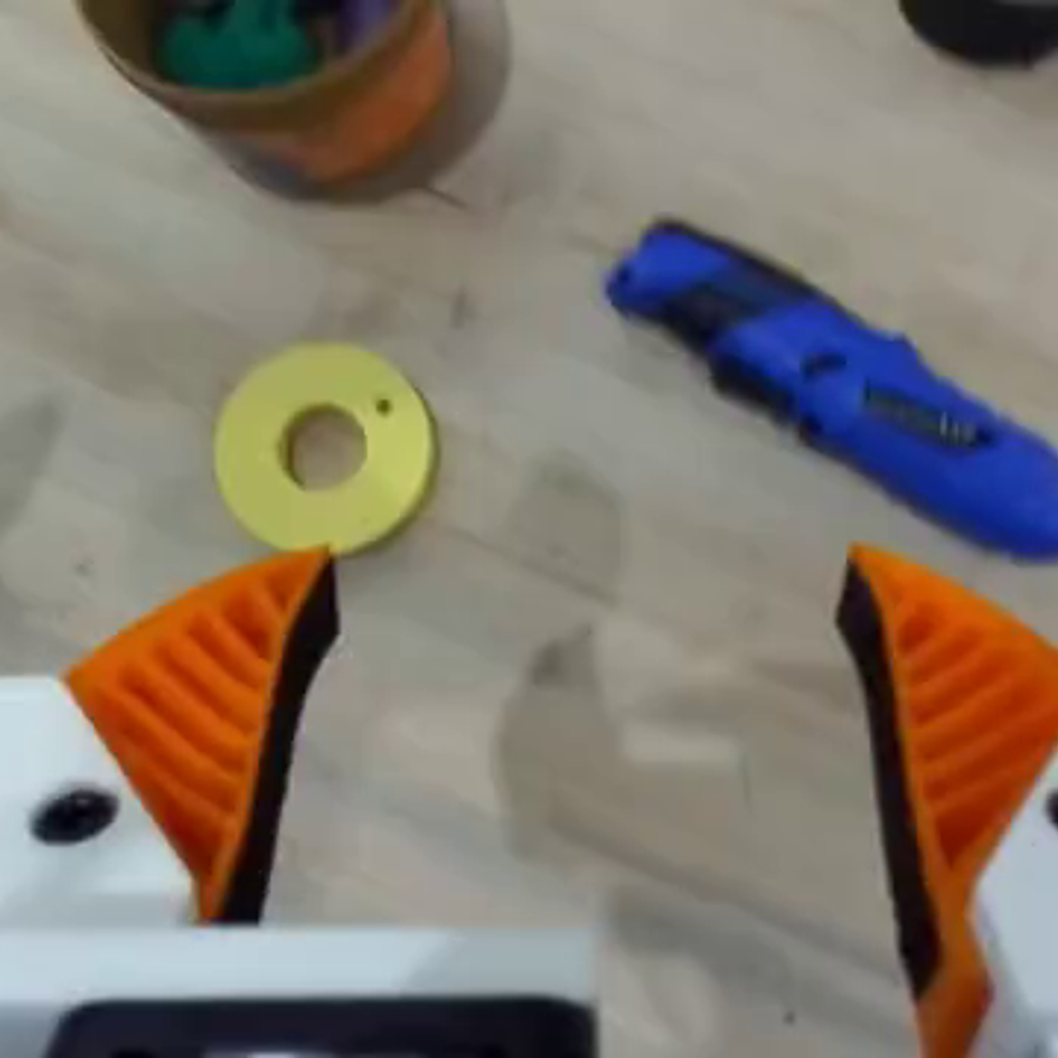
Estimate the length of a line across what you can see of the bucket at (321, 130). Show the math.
Physical size: about 12.2 cm
Edges: (148, 95), (445, 95)
Size in pixels = 445 - 148 = 297 px
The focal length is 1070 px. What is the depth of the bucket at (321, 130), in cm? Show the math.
Distance from the camera = focal length * physical size / size in pixels = 1070 * 12.2 / 297 = 44.0 cm
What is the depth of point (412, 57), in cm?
40.5
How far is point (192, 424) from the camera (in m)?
0.465
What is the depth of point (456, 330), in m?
0.466
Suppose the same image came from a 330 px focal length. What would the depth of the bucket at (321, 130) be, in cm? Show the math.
Distance from the camera = focal length * physical size / size in pixels = 330 * 12.2 / 297 = 13.6 cm
